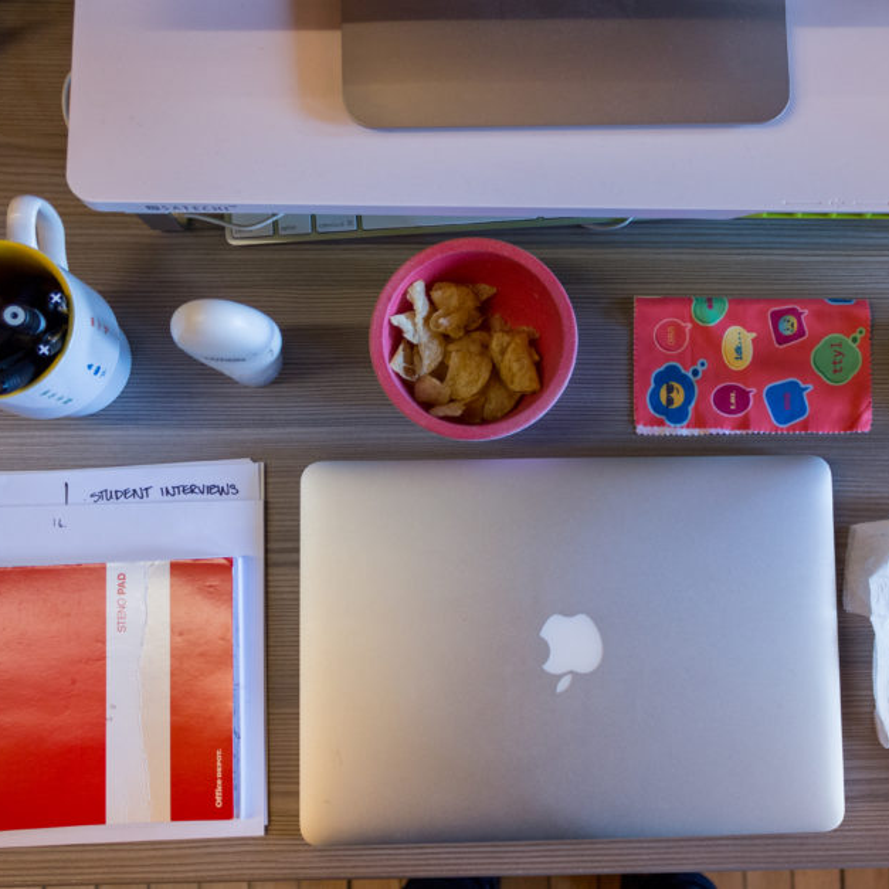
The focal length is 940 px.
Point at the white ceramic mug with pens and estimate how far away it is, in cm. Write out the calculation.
Location: (85, 322)
Edges: (17, 197), (88, 413)
Size in the image = sqrt((88 - 17)**2 + (413 - 197)**2) = 227 px
Physical size ~ 12.8 cm
Depth = focal length * physical size / size in the image = 940 * 12.8 / 227 = 53.0 cm
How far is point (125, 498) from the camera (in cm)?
58.4
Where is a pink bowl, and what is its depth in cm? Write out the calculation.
Location: (508, 302)
Edges: (370, 326), (576, 326)
Size in the image = 576 - 370 = 206 px
Physical size ~ 11.6 cm
Depth = focal length * physical size / size in the image = 940 * 11.6 / 206 = 52.9 cm
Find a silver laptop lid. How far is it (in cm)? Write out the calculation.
Location: (569, 648)
Edges: (301, 657), (837, 644)
Size in the image = sqrt((837 - 301)**2 + (657 - 644)**2) = 536 px
Physical size ~ 30.9 cm
Depth = focal length * physical size / size in the image = 940 * 30.9 / 536 = 54.2 cm
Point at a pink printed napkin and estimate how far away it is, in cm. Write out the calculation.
Location: (750, 365)
Edges: (634, 365), (869, 365)
Size in the image = 869 - 634 = 235 px
Physical size ~ 15.1 cm
Depth = focal length * physical size / size in the image = 940 * 15.1 / 235 = 60.4 cm
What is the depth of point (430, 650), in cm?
53.9
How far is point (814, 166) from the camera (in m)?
0.509
